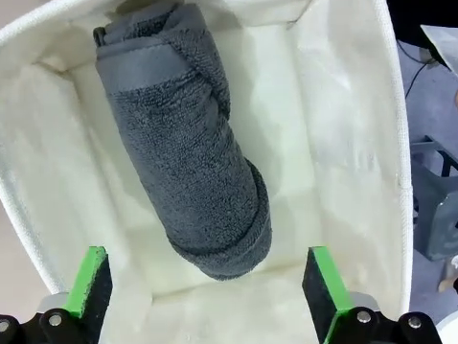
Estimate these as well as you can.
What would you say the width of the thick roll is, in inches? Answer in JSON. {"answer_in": 2.6}
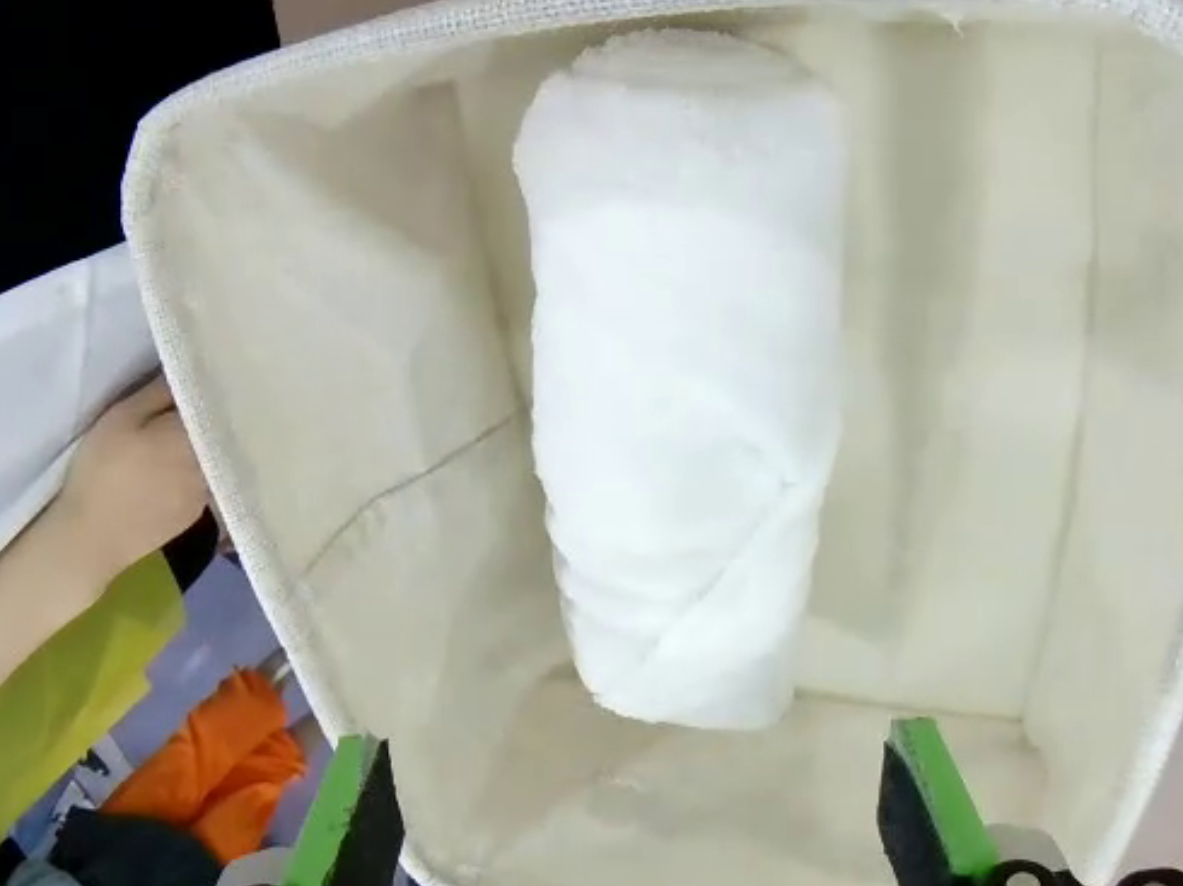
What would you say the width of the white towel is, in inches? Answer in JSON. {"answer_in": 3.3}
